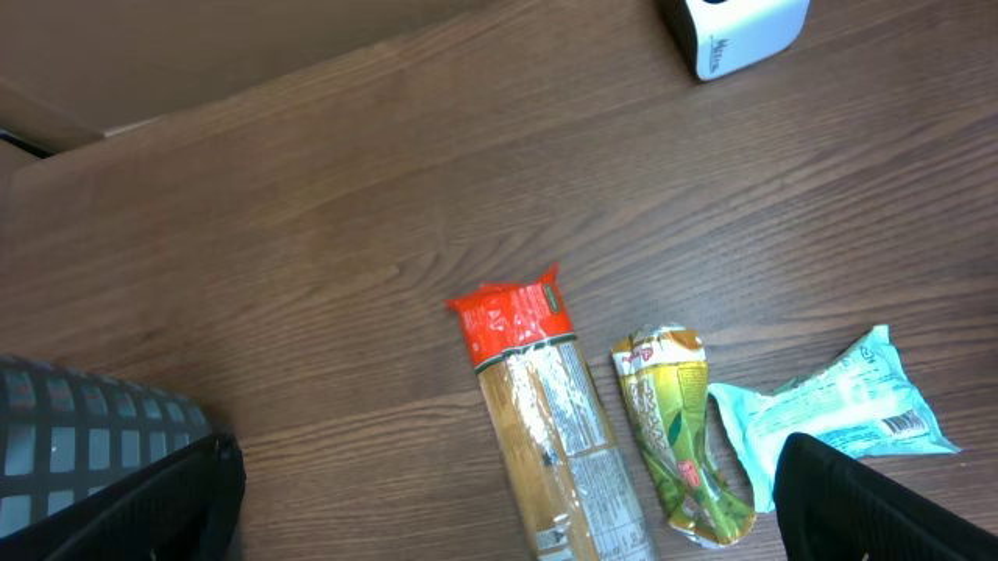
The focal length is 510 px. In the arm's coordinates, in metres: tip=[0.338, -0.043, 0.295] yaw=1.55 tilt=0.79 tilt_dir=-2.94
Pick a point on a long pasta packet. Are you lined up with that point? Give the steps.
Long pasta packet: at (573, 490)
Where the gripper would land if lowered straight down: (582, 449)
Offset right in the picture: about -0.006 m
Offset up in the picture: about -0.026 m
Picture right, in the arm's axes = (cos(yaw), sin(yaw)) = (cos(1.55), sin(1.55)) = (0.021, 1.000)
Picture up, in the arm's axes = (-sin(yaw), cos(yaw)) = (-1.000, 0.021)
Move = offset right * picture right + offset up * picture up = -0.006 * (0.021, 1.000) + (-0.026) * (-1.000, 0.021) = (0.026, -0.007) m
Goal = tip + move = (0.338, -0.043) + (0.026, -0.007) = (0.364, -0.050) m
Length of the move = sqrt(0.026^2 + (-0.007)^2) = 0.027 m
Lined up (within 0.02 m)? 0.027 >= 0.02, so no
